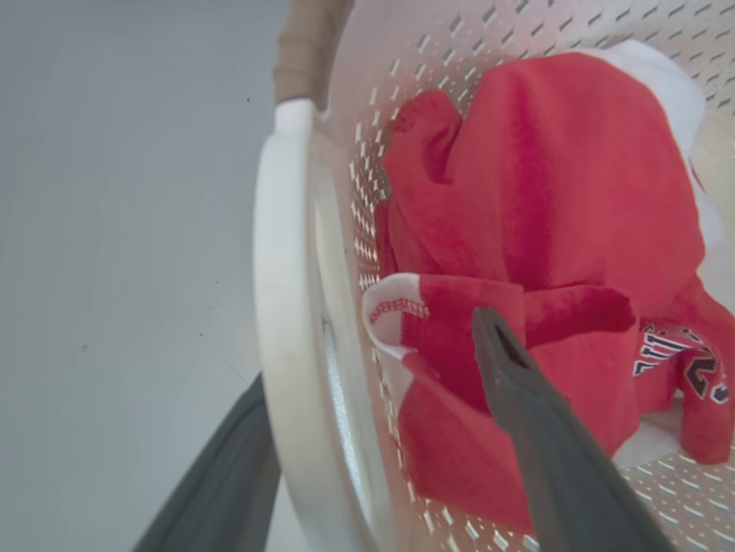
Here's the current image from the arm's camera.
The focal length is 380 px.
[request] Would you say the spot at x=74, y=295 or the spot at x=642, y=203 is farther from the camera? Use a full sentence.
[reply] Between the spot at x=74, y=295 and the spot at x=642, y=203, the one lying at greater depth is the spot at x=74, y=295.
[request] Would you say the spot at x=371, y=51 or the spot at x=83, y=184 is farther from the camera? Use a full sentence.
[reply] Between the spot at x=371, y=51 and the spot at x=83, y=184, the one lying at greater depth is the spot at x=83, y=184.
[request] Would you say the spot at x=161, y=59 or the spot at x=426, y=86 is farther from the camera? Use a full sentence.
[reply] Between the spot at x=161, y=59 and the spot at x=426, y=86, the one lying at greater depth is the spot at x=161, y=59.
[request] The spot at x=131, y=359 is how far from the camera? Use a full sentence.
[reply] The range from the camera to the spot at x=131, y=359 is 23 cm.
